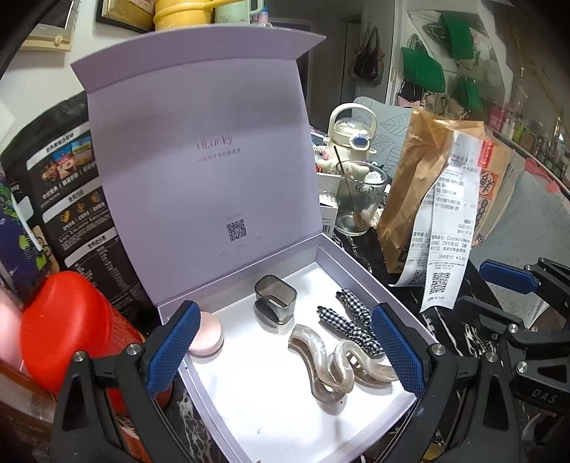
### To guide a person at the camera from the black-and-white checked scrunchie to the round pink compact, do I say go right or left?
left

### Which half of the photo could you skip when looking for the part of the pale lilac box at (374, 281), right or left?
left

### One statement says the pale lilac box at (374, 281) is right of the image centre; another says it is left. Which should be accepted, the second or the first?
the first

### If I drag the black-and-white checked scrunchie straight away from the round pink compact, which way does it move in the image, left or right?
right

